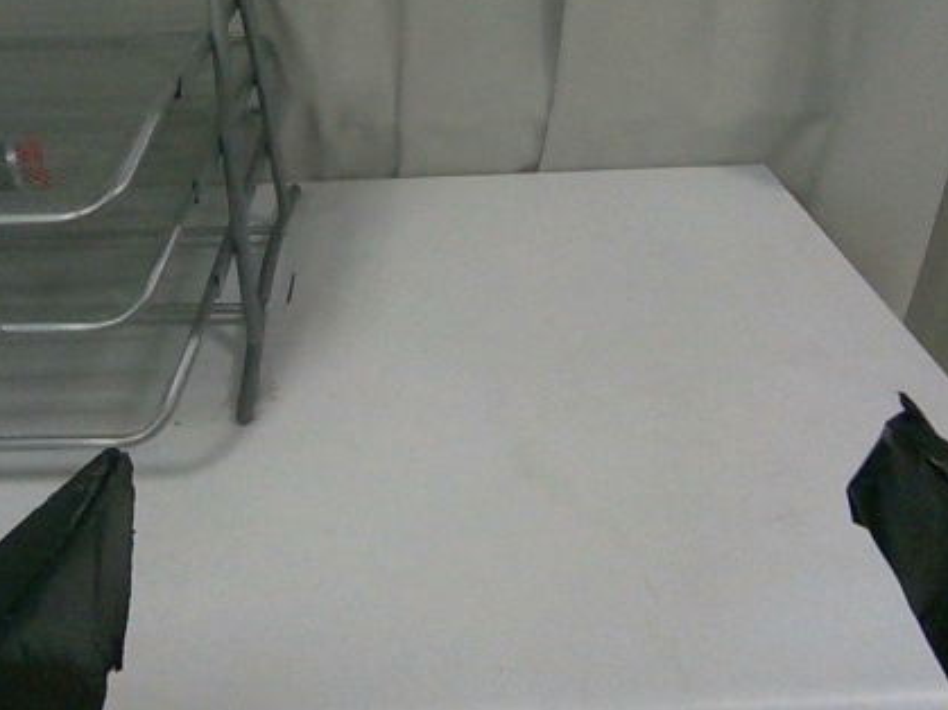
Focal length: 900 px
### Along the approach direction, how far must the gripper still advance to reach the rack located at (x=53, y=211)? Use metres. Just the number.
0.263

### right of the claw: the rack located at (x=53, y=211)? (Y/N)
N

